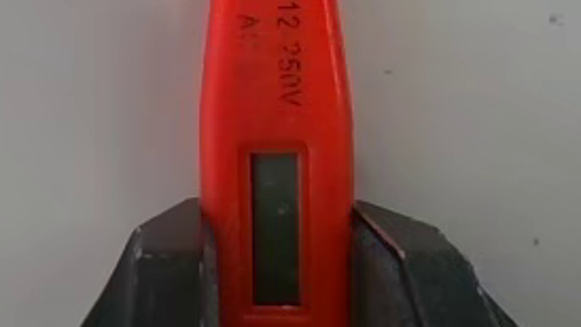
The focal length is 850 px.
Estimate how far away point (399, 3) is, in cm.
9.5
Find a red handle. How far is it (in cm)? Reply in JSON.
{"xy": [278, 226], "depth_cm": 8.9}
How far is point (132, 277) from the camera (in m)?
0.079
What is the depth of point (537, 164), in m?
0.098
